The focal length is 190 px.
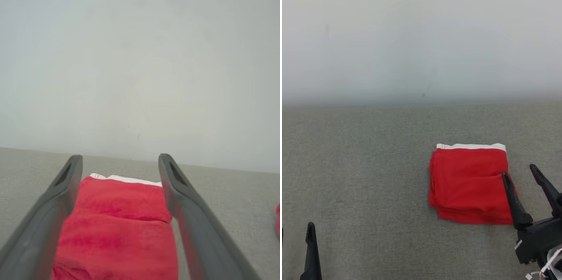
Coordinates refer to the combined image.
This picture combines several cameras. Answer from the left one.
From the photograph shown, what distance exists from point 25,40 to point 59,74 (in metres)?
0.146

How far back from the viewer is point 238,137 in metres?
0.569

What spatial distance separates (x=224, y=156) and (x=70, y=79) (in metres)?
0.538

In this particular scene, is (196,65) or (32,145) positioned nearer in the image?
(196,65)

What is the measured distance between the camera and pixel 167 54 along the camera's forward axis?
1.738ft

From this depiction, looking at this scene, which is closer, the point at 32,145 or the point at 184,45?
the point at 184,45

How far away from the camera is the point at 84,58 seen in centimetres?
57.4

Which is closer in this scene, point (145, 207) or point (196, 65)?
point (145, 207)

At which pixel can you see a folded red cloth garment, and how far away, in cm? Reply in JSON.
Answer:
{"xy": [118, 229], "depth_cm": 20.4}

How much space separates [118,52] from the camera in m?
0.552

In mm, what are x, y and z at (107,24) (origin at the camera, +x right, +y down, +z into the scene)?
(-90, -314, 531)

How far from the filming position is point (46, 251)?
5.8cm

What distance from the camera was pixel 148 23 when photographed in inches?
20.22

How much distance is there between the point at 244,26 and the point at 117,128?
1.402ft

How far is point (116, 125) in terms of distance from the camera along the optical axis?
2.060ft

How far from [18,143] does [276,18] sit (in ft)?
2.956

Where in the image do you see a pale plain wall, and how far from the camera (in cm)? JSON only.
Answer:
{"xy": [126, 77], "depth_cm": 57.1}

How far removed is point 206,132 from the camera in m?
0.581

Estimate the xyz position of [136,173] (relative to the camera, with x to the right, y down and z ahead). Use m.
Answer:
(-0.008, 0.071, 0.400)
